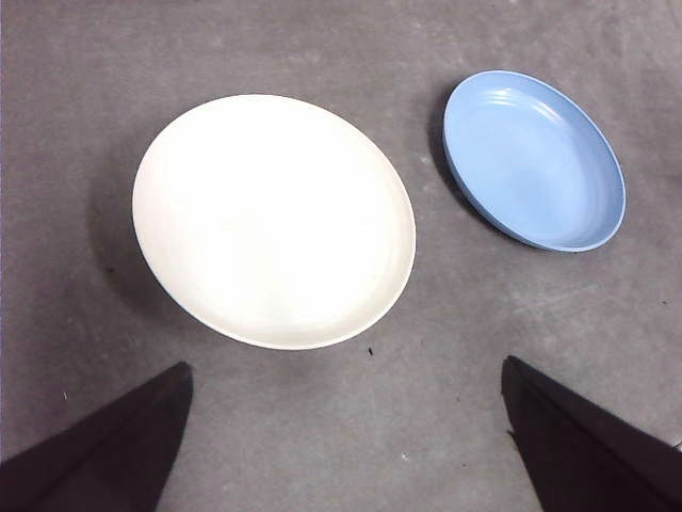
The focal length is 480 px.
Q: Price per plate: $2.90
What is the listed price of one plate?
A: One plate is listed at $2.90.
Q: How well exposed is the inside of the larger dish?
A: It is overexposed, so its surface looks washed out with little detail.
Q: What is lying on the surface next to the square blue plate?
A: The blue plate is round rather than square, and a larger white plate lies next to it.
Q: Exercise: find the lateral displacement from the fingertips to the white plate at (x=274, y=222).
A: 2.3in to the left, approximately.
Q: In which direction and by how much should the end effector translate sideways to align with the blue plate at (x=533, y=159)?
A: Roughly 7.3in to the right.
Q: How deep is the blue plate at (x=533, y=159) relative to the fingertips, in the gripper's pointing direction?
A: Still 15.2in.
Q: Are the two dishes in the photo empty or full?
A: Empty
